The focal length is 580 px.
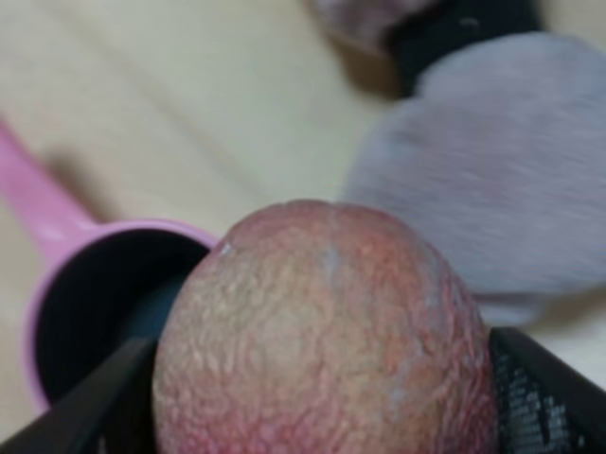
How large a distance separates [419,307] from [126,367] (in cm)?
4.9

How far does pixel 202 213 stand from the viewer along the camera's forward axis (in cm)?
25.2

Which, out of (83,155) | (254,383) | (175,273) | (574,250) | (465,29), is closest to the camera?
(254,383)

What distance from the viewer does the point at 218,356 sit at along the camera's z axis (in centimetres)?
8.9

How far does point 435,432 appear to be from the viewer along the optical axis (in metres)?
0.086

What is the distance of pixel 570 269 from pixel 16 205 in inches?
7.19

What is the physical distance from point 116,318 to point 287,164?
95 millimetres

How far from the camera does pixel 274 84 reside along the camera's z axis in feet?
0.837

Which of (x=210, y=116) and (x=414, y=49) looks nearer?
(x=414, y=49)

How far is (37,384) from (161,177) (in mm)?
99

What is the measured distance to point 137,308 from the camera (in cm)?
23.0

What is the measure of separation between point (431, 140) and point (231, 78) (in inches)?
4.10

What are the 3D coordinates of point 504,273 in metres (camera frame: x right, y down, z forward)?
(0.064, 0.015, 0.186)

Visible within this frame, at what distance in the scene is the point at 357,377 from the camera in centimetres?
8.4

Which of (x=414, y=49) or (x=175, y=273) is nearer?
(x=414, y=49)

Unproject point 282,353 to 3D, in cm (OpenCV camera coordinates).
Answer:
(-0.3, 1.9, 8.5)

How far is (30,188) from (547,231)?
17.0 centimetres

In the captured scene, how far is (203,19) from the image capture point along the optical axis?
10.11 inches

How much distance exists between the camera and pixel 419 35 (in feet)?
0.680

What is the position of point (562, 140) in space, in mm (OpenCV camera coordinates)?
(77, -26, 175)

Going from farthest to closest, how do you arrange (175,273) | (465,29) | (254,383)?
(175,273) → (465,29) → (254,383)

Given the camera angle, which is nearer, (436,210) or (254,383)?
(254,383)

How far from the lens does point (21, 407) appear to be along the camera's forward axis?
9.75 inches
